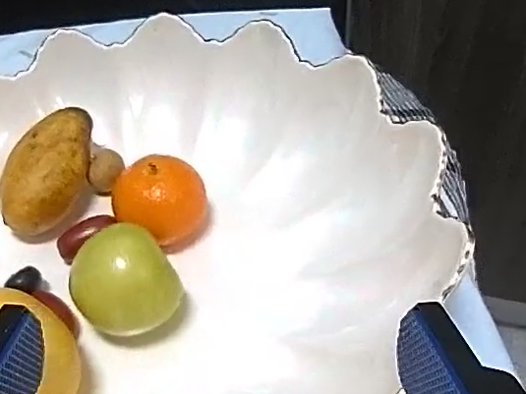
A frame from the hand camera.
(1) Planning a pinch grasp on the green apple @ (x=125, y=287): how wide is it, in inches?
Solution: 1.7 inches.
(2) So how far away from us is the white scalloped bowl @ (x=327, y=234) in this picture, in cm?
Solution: 29.0 centimetres.
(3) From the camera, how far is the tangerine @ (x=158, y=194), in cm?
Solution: 28.5 centimetres.
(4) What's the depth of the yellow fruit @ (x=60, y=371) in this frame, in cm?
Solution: 21.1 centimetres.
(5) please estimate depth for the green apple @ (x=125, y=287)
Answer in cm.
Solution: 24.2 centimetres.
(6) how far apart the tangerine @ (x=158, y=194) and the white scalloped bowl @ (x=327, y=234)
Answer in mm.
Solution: 84 millimetres.
